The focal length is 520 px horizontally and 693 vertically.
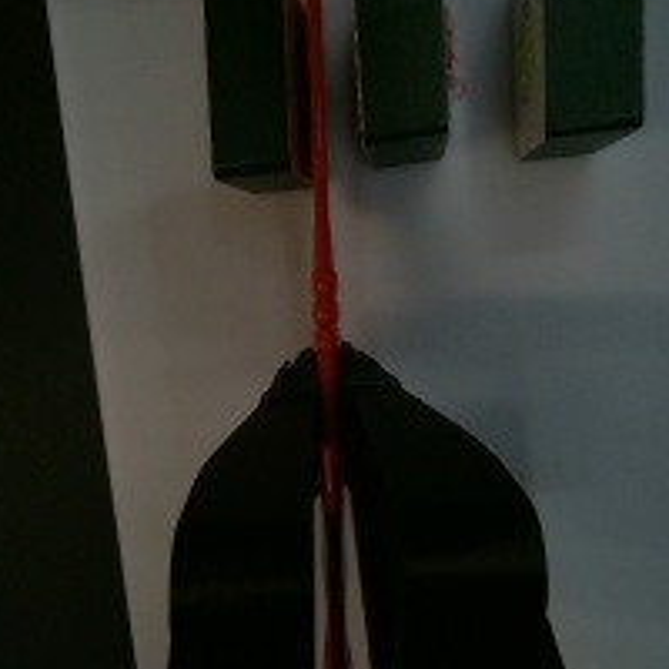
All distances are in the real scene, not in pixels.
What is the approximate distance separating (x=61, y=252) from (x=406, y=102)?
134 mm

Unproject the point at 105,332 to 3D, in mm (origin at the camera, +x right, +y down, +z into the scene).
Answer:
(-84, 0, 186)

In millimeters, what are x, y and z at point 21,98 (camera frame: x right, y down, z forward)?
(-115, -65, 183)

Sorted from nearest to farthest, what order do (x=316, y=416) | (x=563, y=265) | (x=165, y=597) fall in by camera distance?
1. (x=316, y=416)
2. (x=563, y=265)
3. (x=165, y=597)

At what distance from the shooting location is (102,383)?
188mm

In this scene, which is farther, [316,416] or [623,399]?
[623,399]

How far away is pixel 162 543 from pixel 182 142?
0.109m

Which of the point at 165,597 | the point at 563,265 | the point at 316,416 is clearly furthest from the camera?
the point at 165,597

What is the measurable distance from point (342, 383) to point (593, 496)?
95 mm

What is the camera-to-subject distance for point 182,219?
0.177 m

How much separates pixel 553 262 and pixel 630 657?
0.094 metres

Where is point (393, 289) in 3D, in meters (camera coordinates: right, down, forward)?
(0.018, -0.011, 0.168)

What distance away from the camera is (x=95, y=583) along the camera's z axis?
0.197 meters

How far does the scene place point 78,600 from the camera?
19.9 centimetres

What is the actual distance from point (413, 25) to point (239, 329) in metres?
0.092

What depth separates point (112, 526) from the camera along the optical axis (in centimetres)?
19.3

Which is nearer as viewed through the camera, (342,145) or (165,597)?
(342,145)

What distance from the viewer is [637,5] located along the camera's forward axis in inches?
4.54

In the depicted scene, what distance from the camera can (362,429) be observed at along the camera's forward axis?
0.320 ft

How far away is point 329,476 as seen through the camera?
0.114 m

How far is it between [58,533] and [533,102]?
0.651 ft

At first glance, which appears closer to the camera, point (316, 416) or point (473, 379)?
point (316, 416)

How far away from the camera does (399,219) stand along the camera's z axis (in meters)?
0.165
